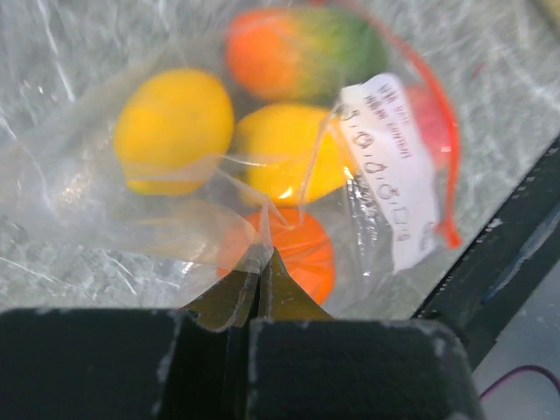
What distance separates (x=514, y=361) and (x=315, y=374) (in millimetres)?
528

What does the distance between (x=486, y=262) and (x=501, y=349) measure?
12.9cm

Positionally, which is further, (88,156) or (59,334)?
(88,156)

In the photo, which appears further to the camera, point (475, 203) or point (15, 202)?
point (475, 203)

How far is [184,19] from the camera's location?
234 mm

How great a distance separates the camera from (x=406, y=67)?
28.8 centimetres

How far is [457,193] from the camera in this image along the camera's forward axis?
1.118 feet

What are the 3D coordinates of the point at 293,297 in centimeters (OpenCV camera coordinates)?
(0.4, 2.2, 8.9)

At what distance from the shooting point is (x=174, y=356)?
0.036 meters

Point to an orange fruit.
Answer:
(302,249)

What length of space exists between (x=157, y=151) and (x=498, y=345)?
44.6 cm

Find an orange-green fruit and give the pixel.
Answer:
(297,52)

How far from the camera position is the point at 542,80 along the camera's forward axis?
335 millimetres

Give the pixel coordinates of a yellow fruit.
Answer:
(173, 130)

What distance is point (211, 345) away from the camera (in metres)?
0.044

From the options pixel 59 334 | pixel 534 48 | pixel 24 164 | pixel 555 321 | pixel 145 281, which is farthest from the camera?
pixel 555 321

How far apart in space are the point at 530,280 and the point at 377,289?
0.205 m

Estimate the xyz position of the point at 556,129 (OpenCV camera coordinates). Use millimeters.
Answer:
(292, -88, 357)

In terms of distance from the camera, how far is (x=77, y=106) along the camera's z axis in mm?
229

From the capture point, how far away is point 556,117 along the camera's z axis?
0.352m
